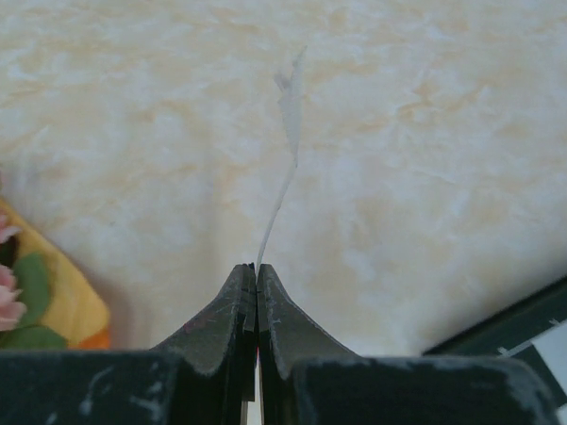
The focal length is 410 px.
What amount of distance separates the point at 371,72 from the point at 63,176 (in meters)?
0.254

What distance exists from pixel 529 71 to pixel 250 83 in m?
0.225

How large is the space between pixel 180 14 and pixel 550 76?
30.9 centimetres

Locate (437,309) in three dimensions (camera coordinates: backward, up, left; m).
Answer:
(-0.276, -0.065, -0.103)

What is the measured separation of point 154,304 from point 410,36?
0.294 meters

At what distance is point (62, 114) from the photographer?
317mm

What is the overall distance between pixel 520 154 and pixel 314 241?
17.1 centimetres

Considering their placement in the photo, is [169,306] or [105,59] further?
[105,59]

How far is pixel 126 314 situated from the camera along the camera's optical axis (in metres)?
0.271

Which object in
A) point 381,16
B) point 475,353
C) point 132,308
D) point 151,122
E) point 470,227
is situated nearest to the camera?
point 475,353

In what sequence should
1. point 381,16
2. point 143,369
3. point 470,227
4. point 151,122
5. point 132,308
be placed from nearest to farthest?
point 143,369
point 132,308
point 470,227
point 151,122
point 381,16

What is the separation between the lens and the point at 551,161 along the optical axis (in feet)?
1.022

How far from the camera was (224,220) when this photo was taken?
0.293 meters

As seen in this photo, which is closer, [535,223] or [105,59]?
[535,223]

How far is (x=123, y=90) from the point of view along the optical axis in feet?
1.064

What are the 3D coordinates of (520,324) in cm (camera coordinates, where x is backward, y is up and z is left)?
(-23.8, -6.5, -13.6)

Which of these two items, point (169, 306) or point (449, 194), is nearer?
point (169, 306)

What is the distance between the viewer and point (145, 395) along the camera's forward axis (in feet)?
0.101

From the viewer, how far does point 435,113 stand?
322mm

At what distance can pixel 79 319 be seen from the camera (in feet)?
0.860

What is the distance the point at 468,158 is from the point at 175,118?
8.87 inches

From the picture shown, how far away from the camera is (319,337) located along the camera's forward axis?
0.082 meters

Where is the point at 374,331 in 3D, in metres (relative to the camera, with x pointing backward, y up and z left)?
(-0.271, -0.079, -0.060)
